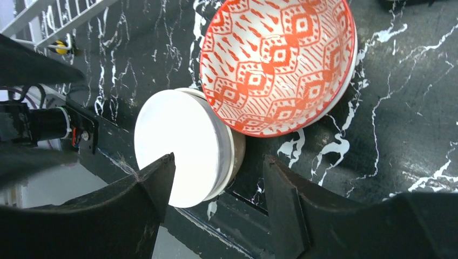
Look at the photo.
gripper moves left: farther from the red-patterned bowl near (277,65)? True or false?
true
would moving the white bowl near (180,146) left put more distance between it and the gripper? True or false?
true
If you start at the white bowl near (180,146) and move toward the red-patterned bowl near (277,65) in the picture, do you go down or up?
up
